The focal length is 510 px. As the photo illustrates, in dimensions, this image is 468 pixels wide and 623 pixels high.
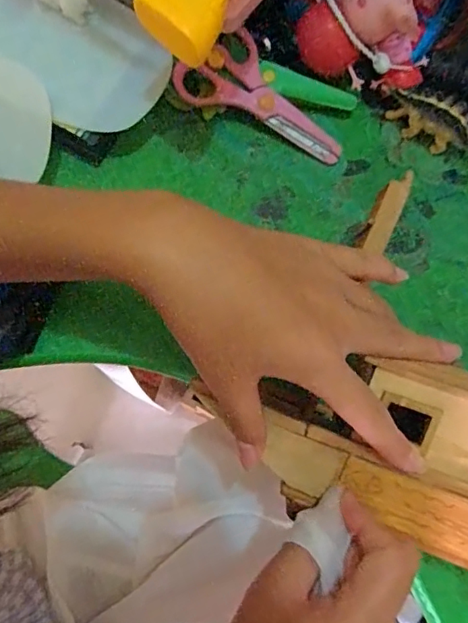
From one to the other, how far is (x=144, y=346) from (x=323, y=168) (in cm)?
17.3

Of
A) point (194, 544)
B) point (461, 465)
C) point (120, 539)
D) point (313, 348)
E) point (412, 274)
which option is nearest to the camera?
point (313, 348)

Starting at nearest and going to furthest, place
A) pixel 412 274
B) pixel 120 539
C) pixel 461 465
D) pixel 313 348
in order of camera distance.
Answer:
1. pixel 313 348
2. pixel 461 465
3. pixel 412 274
4. pixel 120 539

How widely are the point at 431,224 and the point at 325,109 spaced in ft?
0.36

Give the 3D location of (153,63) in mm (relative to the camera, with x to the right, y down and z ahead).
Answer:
(-54, -164, 341)

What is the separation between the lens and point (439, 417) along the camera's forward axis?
0.818ft

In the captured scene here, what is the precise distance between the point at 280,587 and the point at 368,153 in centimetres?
28.1

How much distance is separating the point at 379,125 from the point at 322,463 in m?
0.25

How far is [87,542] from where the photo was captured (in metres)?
0.42

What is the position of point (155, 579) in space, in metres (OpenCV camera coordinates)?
(-0.061, 0.207, 0.385)

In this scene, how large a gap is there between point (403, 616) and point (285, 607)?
1.818 feet

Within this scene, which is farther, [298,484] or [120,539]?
[120,539]

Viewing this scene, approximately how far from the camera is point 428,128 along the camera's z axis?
1.168 feet

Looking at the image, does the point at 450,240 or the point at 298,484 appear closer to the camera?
the point at 298,484

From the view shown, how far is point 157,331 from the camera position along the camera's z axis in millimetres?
316

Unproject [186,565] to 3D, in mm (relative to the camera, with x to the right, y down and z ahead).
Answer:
(-36, 191, 377)

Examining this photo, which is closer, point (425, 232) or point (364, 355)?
point (364, 355)

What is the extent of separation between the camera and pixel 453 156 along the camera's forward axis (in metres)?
0.37

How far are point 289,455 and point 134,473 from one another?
0.35m

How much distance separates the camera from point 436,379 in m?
0.25

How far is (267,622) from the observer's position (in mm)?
216

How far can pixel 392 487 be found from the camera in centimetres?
24.9

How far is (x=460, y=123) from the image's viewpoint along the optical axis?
1.133ft
